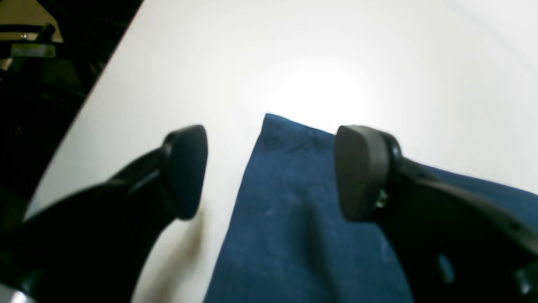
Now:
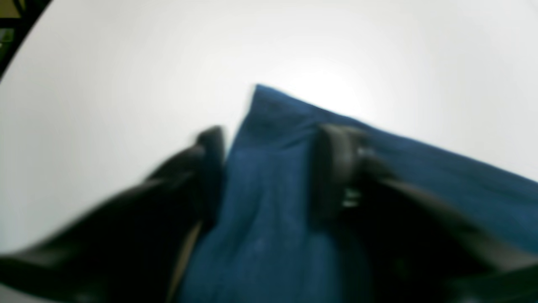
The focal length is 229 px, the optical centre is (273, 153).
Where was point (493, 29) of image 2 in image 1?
[426, 76]
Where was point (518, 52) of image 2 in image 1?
[441, 93]
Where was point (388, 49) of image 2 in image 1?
[357, 91]
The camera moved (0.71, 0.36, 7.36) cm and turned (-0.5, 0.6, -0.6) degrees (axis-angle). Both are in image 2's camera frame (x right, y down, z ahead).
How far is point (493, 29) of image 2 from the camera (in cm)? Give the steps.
In image 1: (426, 76)
Lens distortion: too large to triangulate
Depth ~ 13.0 cm
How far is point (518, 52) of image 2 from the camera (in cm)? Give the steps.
In image 1: (441, 93)
Lens distortion: too large to triangulate
Depth ~ 12.5 cm
